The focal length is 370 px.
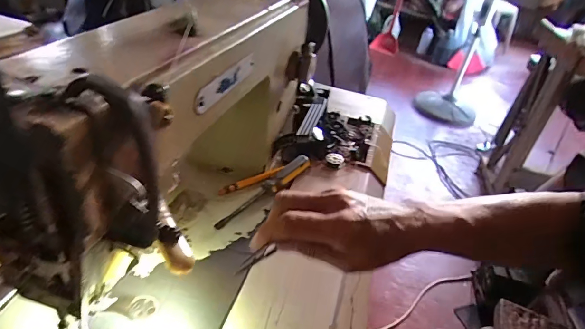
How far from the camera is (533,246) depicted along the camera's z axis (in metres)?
0.39

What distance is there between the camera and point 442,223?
13.45 inches

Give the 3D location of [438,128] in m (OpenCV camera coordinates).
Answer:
(1.032, -0.258, 2.653)

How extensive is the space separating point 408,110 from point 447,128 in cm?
30.3

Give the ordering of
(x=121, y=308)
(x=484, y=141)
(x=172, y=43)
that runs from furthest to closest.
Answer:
1. (x=484, y=141)
2. (x=121, y=308)
3. (x=172, y=43)

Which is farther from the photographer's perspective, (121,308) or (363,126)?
(363,126)

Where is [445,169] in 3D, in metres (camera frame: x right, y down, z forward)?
(0.891, 0.026, 2.183)

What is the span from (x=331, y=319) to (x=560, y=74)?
1.64 meters

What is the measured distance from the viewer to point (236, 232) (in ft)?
1.39

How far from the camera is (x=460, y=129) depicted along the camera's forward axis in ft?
8.81

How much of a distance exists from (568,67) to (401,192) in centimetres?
87.0

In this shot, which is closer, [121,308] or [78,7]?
[121,308]

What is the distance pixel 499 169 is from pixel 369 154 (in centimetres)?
179.4

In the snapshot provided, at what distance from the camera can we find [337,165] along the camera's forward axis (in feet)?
1.80

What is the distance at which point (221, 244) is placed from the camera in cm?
40.6

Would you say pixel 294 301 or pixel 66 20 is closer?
pixel 294 301

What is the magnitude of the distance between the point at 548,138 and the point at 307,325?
1981 mm

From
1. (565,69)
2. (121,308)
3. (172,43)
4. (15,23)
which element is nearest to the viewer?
(172,43)

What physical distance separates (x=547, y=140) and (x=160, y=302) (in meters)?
2.06

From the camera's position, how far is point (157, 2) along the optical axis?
35.7 cm

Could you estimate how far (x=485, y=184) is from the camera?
203.8cm

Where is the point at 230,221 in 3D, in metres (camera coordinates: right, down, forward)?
(-0.072, 0.066, 0.433)

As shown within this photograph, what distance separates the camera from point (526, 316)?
75.8 centimetres
